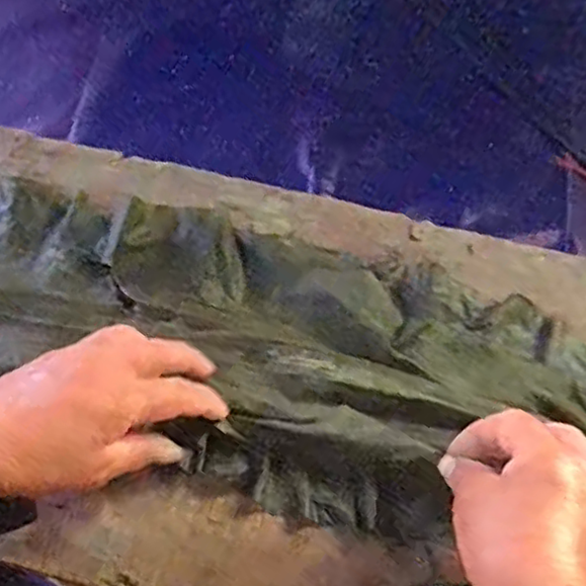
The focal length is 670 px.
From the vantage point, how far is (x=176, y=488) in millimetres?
382

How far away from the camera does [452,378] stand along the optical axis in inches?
17.14

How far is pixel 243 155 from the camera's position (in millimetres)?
1227

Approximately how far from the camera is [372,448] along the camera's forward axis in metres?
0.391

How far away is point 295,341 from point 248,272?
5.7 cm

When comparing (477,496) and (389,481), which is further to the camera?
(389,481)

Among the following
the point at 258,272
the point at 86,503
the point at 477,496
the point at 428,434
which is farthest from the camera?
the point at 258,272

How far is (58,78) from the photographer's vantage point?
108.5 cm

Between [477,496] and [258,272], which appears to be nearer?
[477,496]

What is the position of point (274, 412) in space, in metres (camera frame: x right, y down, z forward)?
(-0.012, 0.075, 0.403)

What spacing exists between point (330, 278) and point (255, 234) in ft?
0.194

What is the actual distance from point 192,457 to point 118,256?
0.146 meters

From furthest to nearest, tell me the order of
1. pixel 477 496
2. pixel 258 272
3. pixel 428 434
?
1. pixel 258 272
2. pixel 428 434
3. pixel 477 496

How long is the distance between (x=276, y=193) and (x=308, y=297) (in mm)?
87

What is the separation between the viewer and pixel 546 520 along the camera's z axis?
30.0 cm

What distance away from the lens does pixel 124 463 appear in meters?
0.342

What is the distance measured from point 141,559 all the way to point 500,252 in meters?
0.322

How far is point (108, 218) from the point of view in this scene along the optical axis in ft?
1.516

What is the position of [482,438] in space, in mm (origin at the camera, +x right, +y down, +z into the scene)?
(101, 82, 367)

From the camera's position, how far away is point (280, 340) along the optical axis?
1.457 feet

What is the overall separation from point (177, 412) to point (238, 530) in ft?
0.274

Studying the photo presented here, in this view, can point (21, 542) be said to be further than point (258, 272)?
No

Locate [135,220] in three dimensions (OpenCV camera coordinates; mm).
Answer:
(-106, -44, 447)
